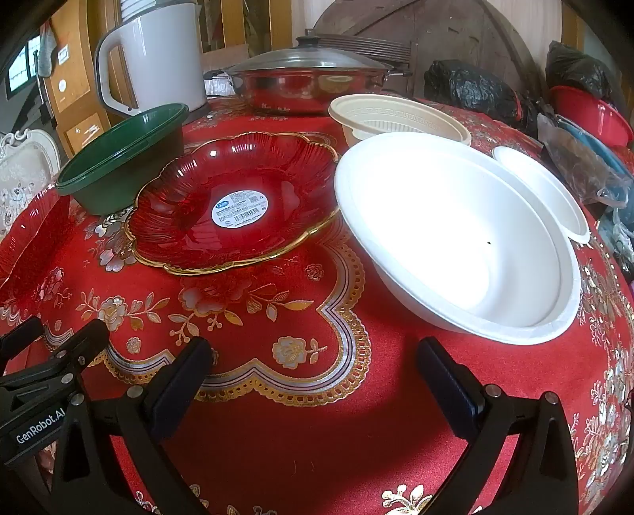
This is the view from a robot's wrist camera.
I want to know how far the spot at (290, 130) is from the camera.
26.6 cm
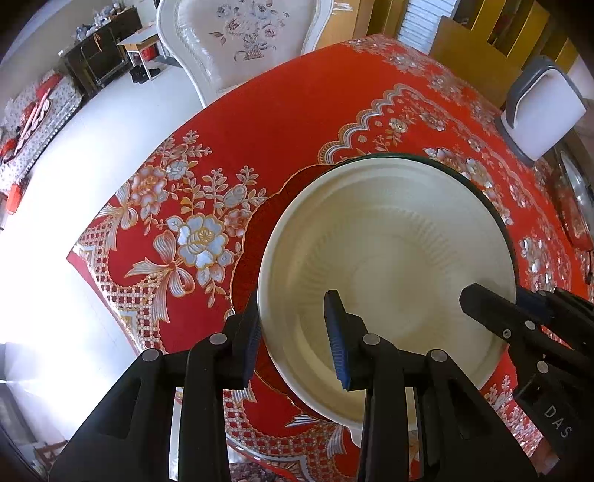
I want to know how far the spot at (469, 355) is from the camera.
9.8 cm
